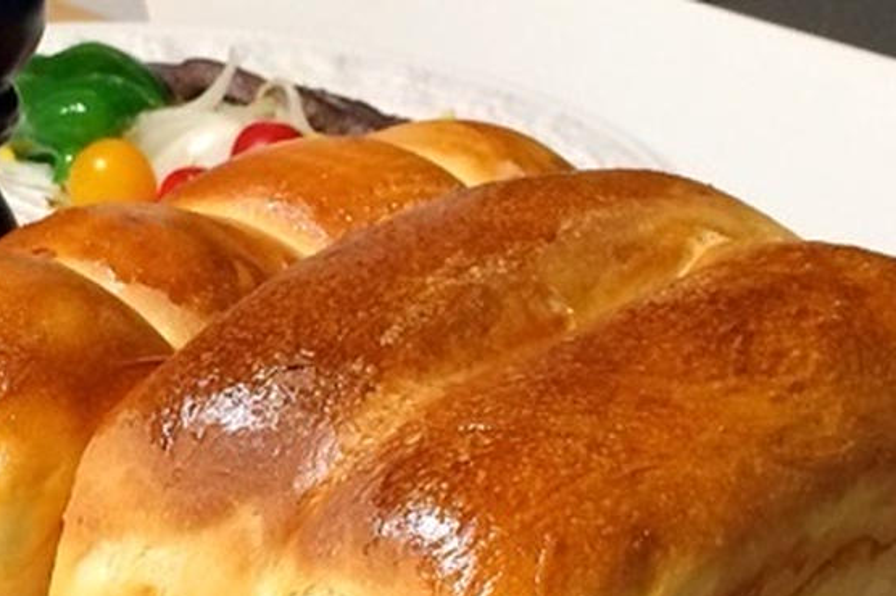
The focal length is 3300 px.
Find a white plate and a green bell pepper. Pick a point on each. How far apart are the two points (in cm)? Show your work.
White plate: pixel (374, 86), depth: about 129.0 cm
Green bell pepper: pixel (79, 102), depth: about 125.5 cm
Gap across the image: about 11.3 cm
Depth gap = 129.0 - 125.5 = 3.5 cm
Distance = sqrt(gap across the image^2 + depth gap^2) = sqrt(11.3^2 + 3.5^2) = 11.8 cm
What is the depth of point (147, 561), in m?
0.779
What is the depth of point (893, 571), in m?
0.823
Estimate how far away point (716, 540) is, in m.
0.757
